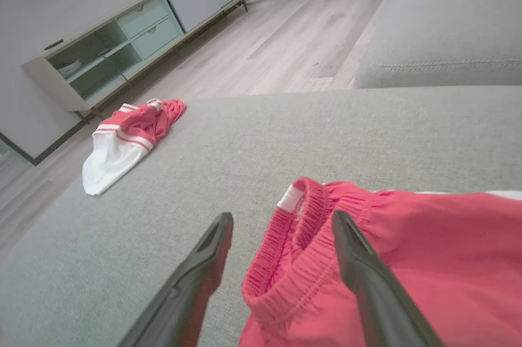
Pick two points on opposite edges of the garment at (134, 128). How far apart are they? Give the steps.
Physical span ~ 18.9 cm
Edge pixels: (82, 175), (165, 101)
Span in pixels = sqrt((165 - 82)**2 + (175 - 101)**2) = 111 px
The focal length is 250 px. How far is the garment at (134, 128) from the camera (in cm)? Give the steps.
Distance from the camera = focal length * physical span / span in pixels = 250 * 18.9 / 111 = 42.6 cm
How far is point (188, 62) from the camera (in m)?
2.011
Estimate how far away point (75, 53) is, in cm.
158.0
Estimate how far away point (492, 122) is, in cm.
21.8
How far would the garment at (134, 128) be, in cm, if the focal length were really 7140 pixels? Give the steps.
Distance from the camera = focal length * physical span / span in pixels = 7140 * 18.9 / 111 = 1215.7 cm
